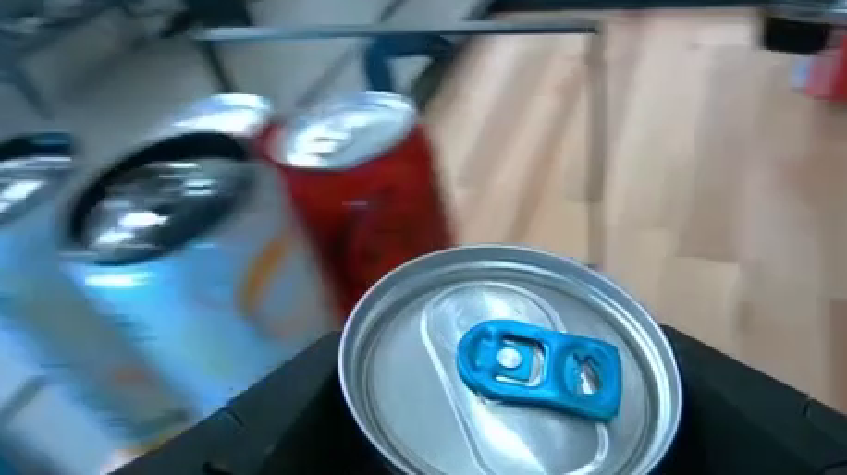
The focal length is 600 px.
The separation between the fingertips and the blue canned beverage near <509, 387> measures 2.7 cm.
